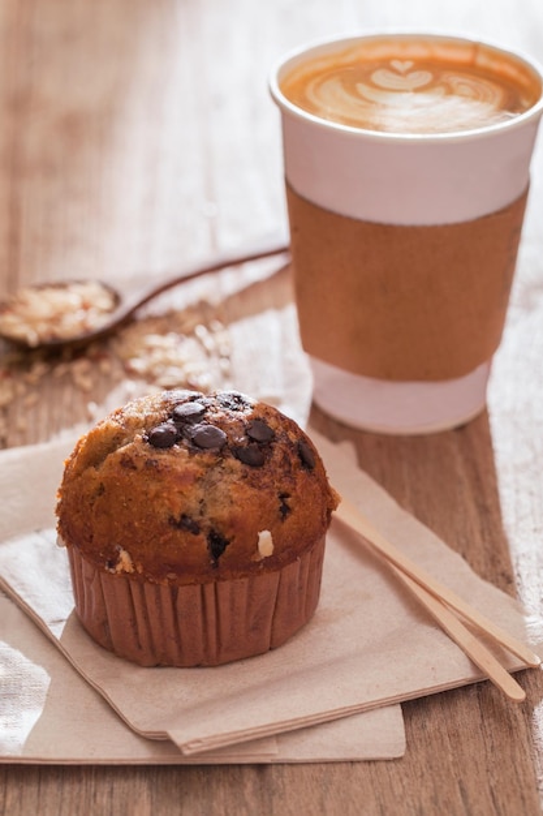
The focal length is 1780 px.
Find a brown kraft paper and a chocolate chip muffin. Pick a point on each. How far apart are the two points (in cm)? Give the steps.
Brown kraft paper: pixel (401, 290), depth ≈ 59.0 cm
Chocolate chip muffin: pixel (195, 527), depth ≈ 48.6 cm
Gap in the image plane ≈ 9.6 cm
Depth gap = 59.0 - 48.6 = 10.4 cm
Distance = sqrt(gap in the image plane^2 + depth gap^2) = sqrt(9.6^2 + 10.4^2) = 14.2 cm
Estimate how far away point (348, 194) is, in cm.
57.7
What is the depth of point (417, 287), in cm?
58.8
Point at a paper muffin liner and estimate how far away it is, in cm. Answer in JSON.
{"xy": [195, 613], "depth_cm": 49.4}
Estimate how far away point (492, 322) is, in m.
0.607
